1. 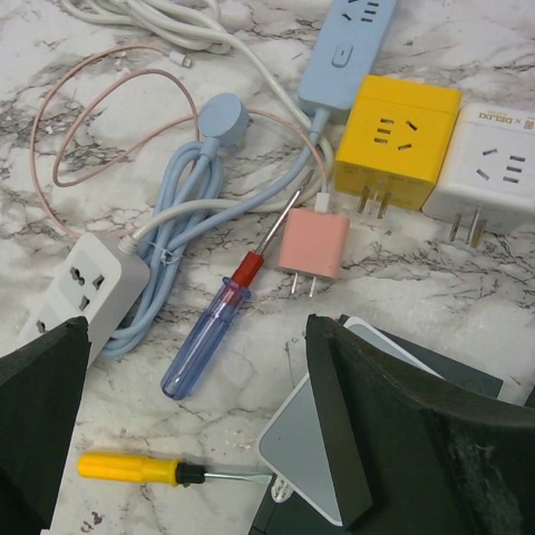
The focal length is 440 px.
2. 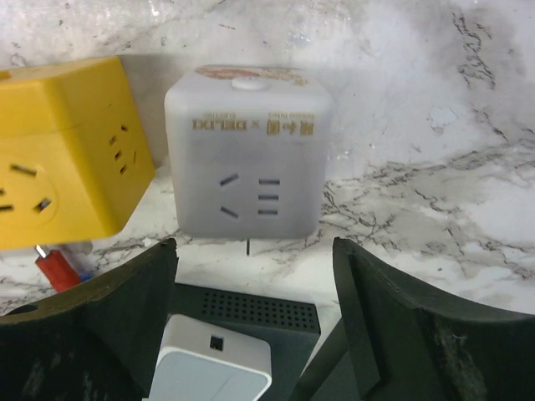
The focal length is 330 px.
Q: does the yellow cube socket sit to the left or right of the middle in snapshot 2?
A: left
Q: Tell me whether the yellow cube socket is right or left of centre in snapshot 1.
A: right
